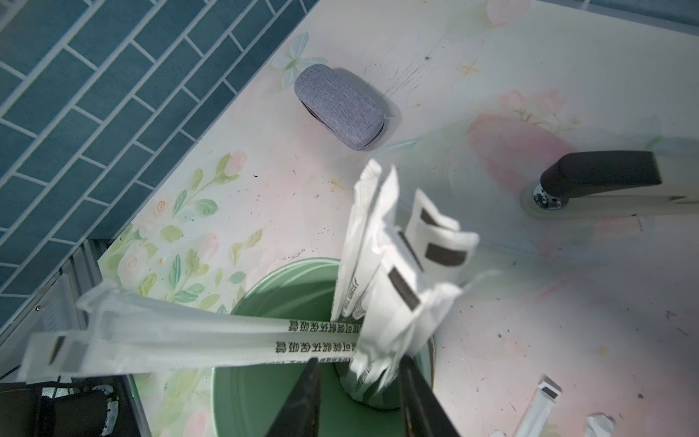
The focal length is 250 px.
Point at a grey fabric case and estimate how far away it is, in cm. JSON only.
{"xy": [340, 105], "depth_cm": 31.8}
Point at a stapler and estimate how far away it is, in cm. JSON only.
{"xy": [612, 182], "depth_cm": 18.3}
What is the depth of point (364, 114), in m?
0.306
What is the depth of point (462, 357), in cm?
22.6
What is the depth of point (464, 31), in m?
0.336
